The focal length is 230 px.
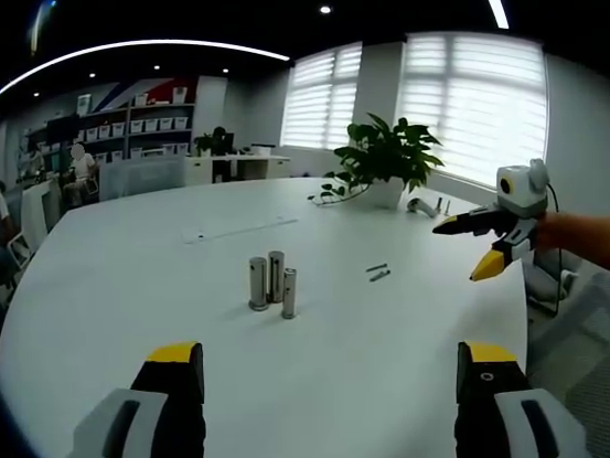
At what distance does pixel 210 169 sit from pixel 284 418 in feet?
9.29

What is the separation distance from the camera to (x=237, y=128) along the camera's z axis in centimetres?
484.2

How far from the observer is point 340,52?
2792 millimetres

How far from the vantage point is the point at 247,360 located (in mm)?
195

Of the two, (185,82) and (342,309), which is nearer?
(342,309)

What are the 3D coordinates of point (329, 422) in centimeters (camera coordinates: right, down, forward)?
(1.5, 15.4, 13.8)

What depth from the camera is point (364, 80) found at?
2518 millimetres

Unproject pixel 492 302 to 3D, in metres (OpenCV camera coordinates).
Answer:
(0.323, 0.125, 0.290)

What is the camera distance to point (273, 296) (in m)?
0.29

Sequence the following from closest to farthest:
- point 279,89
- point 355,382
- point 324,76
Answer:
point 355,382, point 324,76, point 279,89

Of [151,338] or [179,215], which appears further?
[179,215]

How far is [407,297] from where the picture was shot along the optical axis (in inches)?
12.27

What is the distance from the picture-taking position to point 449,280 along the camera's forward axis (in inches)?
14.25

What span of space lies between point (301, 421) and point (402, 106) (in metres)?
2.84

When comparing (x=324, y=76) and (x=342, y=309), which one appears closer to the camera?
(x=342, y=309)

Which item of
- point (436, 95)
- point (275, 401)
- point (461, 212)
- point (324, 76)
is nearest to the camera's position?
point (275, 401)

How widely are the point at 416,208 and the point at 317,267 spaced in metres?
0.64

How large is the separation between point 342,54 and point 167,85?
11.618 ft

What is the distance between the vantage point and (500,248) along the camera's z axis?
0.19 m

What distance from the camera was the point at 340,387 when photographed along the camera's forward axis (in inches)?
6.77

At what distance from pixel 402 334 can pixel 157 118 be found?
518.9cm

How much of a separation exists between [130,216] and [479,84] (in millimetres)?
2780

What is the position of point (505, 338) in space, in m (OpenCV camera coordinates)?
(0.280, 0.151, 0.207)
